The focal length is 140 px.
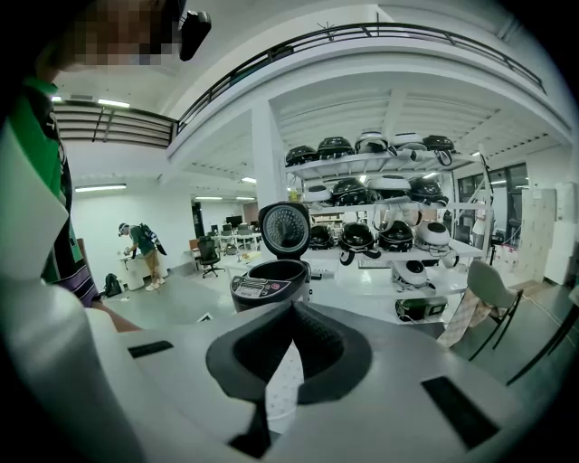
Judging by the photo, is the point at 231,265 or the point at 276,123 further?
the point at 231,265

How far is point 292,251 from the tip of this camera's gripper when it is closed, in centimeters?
57.5

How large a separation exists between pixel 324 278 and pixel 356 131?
2.699 metres

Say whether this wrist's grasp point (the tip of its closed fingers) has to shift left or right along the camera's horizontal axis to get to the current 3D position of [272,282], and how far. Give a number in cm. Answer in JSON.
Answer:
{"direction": "left", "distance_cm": 5.6}

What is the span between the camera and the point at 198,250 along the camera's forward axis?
12.117 feet

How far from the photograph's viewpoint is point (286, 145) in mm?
2598

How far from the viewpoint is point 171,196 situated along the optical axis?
125.95 inches

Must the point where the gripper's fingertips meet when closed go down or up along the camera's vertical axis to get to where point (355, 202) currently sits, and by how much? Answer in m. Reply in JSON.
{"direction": "up", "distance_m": 0.344}

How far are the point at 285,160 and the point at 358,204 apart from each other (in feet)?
2.703

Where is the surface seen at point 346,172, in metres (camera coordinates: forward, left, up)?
(1.496, -0.630, 0.772)

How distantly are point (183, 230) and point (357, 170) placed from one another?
4.763 metres

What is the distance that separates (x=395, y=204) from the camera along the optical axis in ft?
3.024

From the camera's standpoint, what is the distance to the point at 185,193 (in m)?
3.610

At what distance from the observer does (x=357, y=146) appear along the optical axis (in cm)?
104.3

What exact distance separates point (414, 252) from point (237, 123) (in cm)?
244.3

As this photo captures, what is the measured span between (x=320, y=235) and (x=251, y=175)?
3.873 metres

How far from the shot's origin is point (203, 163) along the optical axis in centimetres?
274.3

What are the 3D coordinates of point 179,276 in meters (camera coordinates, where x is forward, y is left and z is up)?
(3.087, 3.169, -1.106)

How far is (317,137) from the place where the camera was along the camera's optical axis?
2.335 meters

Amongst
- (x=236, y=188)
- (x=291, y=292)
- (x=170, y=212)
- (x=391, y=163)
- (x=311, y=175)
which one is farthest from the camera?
(x=236, y=188)

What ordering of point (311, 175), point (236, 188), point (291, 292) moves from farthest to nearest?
1. point (236, 188)
2. point (311, 175)
3. point (291, 292)

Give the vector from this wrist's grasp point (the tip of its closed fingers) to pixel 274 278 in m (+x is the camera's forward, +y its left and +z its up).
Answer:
(0.546, 0.086, -0.151)

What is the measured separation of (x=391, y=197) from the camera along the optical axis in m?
0.931

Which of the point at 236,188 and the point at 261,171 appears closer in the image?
the point at 261,171

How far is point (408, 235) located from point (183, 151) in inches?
136.18

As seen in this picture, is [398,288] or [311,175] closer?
[398,288]

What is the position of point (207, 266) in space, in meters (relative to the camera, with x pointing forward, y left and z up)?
(3.854, 2.703, -0.939)
